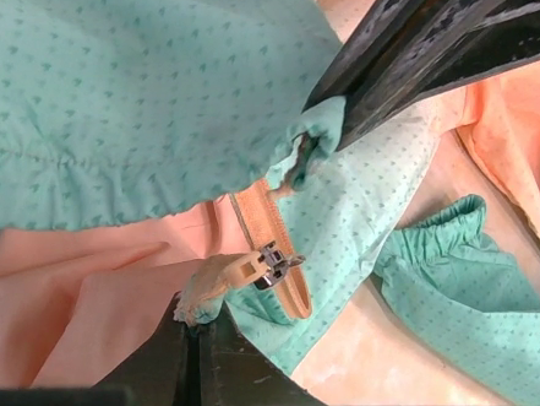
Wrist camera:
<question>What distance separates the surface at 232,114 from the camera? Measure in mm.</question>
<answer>142 millimetres</answer>
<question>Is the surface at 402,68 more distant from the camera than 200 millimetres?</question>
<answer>no</answer>
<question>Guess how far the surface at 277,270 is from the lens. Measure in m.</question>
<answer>0.122 metres</answer>
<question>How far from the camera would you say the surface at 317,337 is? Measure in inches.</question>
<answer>10.0 inches</answer>
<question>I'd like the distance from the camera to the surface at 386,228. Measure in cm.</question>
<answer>26.9 centimetres</answer>
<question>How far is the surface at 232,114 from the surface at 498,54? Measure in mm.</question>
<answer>70 millimetres</answer>
